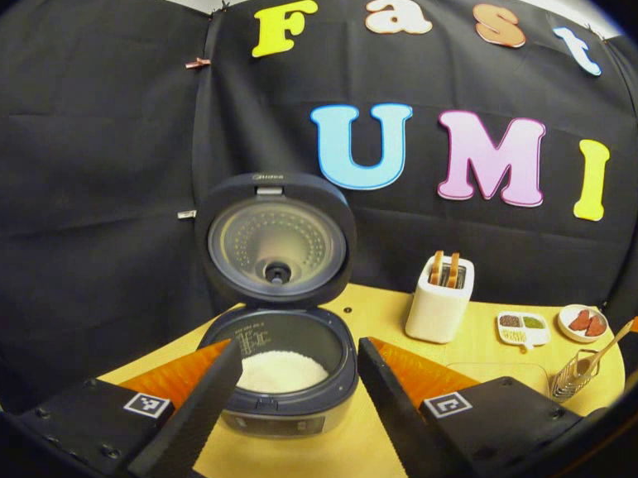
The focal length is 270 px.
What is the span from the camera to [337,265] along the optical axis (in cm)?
39.3

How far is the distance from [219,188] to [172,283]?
32.30 inches

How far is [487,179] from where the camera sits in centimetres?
62.0

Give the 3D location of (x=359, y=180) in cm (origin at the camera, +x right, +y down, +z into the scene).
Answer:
(12.7, -20.2, 79.0)

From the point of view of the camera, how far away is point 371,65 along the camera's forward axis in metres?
0.672

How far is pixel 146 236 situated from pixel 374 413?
91.6cm

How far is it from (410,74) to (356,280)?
784 mm

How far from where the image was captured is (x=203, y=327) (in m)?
0.573

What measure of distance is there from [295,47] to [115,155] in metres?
0.803

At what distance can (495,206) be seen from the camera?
632 mm

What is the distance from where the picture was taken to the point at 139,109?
0.673 meters

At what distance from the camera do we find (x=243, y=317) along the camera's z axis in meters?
0.403

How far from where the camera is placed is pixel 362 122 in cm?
74.0

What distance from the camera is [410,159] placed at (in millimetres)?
711

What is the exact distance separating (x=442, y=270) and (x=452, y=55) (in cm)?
71.8

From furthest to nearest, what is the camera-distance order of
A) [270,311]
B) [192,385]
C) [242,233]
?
[270,311] → [242,233] → [192,385]

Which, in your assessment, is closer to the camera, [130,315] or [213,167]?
[130,315]

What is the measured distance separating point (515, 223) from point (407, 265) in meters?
0.372

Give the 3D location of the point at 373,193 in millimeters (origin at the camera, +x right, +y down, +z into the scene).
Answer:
(169, -155, 788)

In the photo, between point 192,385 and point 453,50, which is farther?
point 453,50

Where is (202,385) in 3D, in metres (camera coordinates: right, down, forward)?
(-0.047, 0.072, 0.087)

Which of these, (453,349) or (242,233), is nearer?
(242,233)

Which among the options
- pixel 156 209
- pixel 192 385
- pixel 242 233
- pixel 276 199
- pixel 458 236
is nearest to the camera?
pixel 192 385
